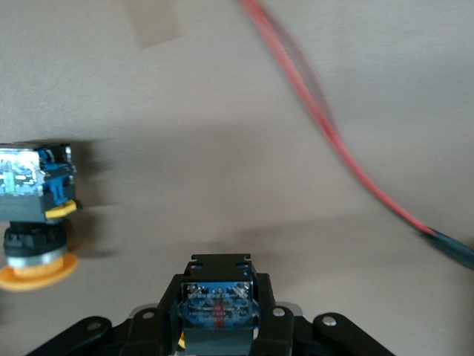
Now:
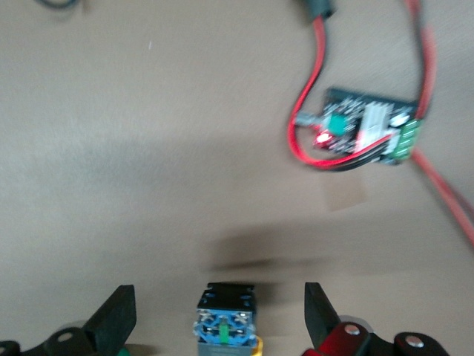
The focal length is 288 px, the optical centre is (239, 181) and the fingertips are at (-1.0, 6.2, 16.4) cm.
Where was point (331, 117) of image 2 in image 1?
out of view
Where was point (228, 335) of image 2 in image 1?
[14, 184]
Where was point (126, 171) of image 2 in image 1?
out of view
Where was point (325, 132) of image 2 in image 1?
out of view
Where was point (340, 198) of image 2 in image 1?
[151, 30]
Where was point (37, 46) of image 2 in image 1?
out of view
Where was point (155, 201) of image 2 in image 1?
out of view
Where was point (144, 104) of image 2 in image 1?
out of view
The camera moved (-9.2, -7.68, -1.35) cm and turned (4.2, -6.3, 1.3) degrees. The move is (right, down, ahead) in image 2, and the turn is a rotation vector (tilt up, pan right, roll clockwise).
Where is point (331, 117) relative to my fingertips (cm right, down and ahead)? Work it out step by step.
Match in image 1: out of view, so can't triangulate
Depth ≈ 15.3 cm
Right of the camera = (x - centre x) * depth / focal length = (331 - 239) * 15.3 / 288 = 4.9 cm
Down from the camera = (y - centre y) * depth / focal length = (117 - 181) * 15.3 / 288 = -3.4 cm
Offset = (right, down, depth) - fingertips = (4.9, -3.4, 15.3) - (-1.0, 6.2, 16.4) = (5.9, -9.6, -1.1) cm
Would the fingertips close on that exact spot? no
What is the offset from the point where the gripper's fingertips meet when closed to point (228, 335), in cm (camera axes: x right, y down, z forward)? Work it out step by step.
Match in image 1: (14, 184)
Lens distortion: small
With the camera's turn undone = (14, 184) rotated by (-4.2, 6.3, -1.3) degrees = (61, 209)
Parallax in x = 61 - 228 = -167 px
Pixels from centre = 61 - 239 = -178 px
Depth = (focal length * move right - pixels from centre * move ahead) / parallax = (288 * (-9.2) - (-178) * (-1.35)) / (-167) = (-2649.6 - 240.3) / (-167) = -2889.9 / (-167) = 17.3 cm
Right of the camera = (x - centre x) * depth / focal length = (228 - 239) * 17.3 / 288 = -0.7 cm
Down from the camera = (y - centre y) * depth / focal length = (335 - 181) * 17.3 / 288 = 9.3 cm
Offset = (right, down, depth) - fingertips = (-0.7, 9.3, 17.3) - (-1.0, 6.2, 16.4) = (0.3, 3.1, 0.9) cm
Would the fingertips close on that exact spot? no
